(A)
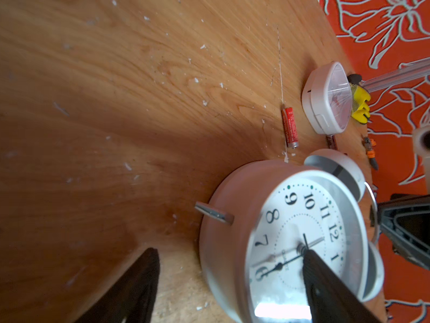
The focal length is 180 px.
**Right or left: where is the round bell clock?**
right

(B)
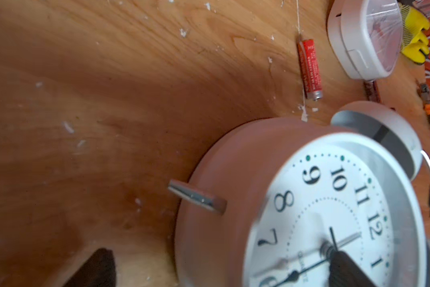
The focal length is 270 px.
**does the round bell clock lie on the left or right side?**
right

